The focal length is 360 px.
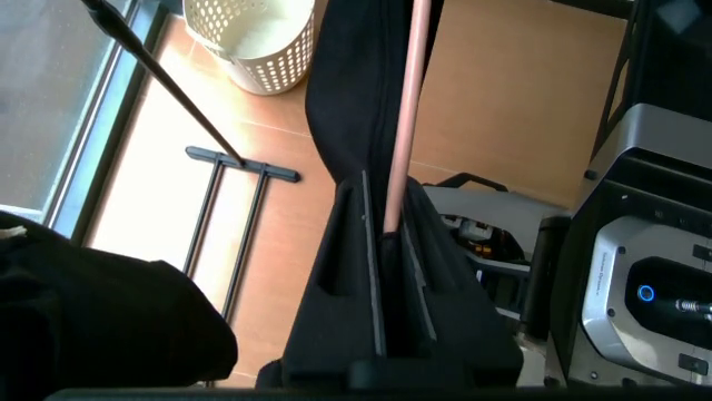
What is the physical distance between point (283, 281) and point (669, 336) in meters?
1.026

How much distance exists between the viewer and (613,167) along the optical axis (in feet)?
1.221

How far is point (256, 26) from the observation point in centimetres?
131.2

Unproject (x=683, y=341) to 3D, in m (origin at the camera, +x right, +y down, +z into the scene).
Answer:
(0.321, 0.136, 0.344)

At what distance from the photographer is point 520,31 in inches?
55.18

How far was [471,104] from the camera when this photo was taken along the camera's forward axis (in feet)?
4.404

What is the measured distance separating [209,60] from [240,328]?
3.144 feet

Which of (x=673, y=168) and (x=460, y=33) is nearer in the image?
(x=673, y=168)

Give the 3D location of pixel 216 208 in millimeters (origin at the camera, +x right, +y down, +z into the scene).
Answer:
(-465, 27, 1228)

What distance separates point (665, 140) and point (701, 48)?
0.368ft

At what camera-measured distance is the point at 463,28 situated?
1392 mm

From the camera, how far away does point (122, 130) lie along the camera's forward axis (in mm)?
1260

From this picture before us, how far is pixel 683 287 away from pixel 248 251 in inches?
43.35

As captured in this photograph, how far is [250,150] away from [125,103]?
0.460m

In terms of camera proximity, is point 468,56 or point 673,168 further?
point 468,56

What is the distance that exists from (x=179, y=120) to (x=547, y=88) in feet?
4.512

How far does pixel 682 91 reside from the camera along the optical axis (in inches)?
14.48

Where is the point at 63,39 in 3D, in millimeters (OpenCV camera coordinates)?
(-863, -483, 1066)

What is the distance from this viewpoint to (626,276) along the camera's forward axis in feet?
1.135

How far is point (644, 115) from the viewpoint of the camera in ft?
1.185

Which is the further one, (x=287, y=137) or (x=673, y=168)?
(x=287, y=137)
